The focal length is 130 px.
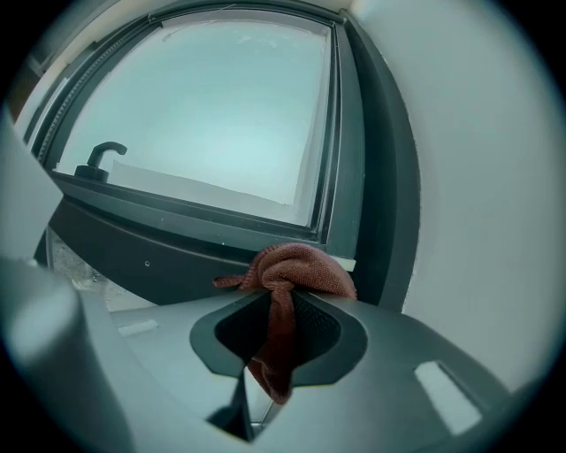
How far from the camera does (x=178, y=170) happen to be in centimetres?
16.1

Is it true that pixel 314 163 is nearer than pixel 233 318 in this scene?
No

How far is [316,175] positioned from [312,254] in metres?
0.099

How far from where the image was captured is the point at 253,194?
0.184 metres

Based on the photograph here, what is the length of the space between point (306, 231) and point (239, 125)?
0.196m

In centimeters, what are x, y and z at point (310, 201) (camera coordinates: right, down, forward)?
(3.4, -2.7, 15.4)

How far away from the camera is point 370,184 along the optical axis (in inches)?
4.42

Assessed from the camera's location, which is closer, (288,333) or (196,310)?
(196,310)

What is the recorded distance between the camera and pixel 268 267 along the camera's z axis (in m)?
0.103

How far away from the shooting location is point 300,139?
199 millimetres

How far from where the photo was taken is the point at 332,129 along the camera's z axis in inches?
5.33

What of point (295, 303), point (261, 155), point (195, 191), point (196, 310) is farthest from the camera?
point (261, 155)

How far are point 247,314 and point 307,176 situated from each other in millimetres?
181

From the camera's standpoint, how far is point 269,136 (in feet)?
0.622

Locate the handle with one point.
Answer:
(95,157)

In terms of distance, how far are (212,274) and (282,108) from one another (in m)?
0.276

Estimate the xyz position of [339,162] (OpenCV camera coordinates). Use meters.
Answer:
(0.052, -0.057, 0.110)

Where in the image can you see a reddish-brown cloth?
[292,273]

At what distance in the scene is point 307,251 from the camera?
3.96 inches
